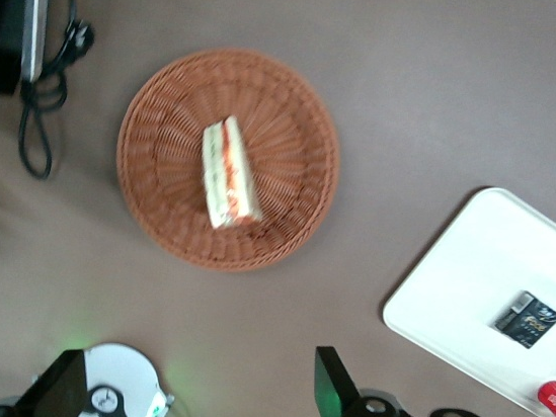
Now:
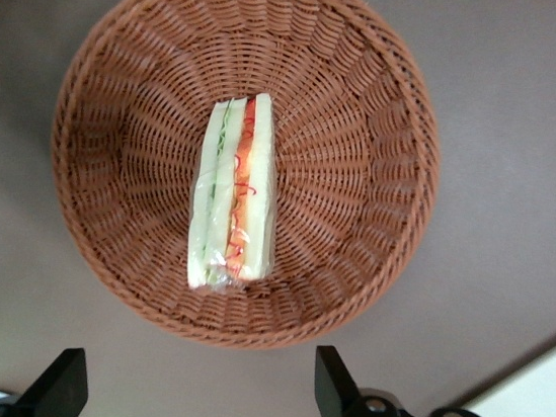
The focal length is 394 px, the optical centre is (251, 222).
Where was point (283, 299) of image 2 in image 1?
[272, 234]
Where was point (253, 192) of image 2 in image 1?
[236, 172]
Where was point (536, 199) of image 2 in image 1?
[406, 138]
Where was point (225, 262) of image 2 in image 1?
[229, 210]
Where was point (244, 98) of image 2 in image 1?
[220, 122]
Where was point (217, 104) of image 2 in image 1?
[205, 129]
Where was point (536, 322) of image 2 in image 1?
[432, 212]
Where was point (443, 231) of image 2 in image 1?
[358, 170]
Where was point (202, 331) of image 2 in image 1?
[228, 263]
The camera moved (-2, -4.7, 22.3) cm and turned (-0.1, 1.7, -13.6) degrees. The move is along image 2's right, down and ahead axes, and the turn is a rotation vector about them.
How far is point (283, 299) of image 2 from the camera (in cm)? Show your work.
Match in image 1: (272, 234)
Lens distortion: small
Without the rotation = (272, 234) rotated by (0.1, -1.7, 13.6) degrees = (257, 237)
Parallax in y = 237 - 299 = -62 px
Pixels from centre = 237 - 222 = 15 px
Depth = (focal length * move down - pixels from centre * move ahead) / parallax = (394 * (-4.7) - 15 * 22.3) / (-62) = (-1851.8 - 334.5) / (-62) = -2186.3 / (-62) = 35.3 cm
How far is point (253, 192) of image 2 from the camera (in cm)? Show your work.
Match in image 1: (236, 172)
Lens distortion: small
Without the rotation = (236, 172) rotated by (0.1, -1.7, 13.6) degrees = (237, 168)
Parallax in y = 168 - 192 = -24 px
Pixels from centre = 168 - 222 = -54 px
Depth = (focal length * move down - pixels from centre * move ahead) / parallax = (394 * (-4.7) - (-54) * 22.3) / (-24) = (-1851.8 - (-1204.2)) / (-24) = -647.6 / (-24) = 27.0 cm
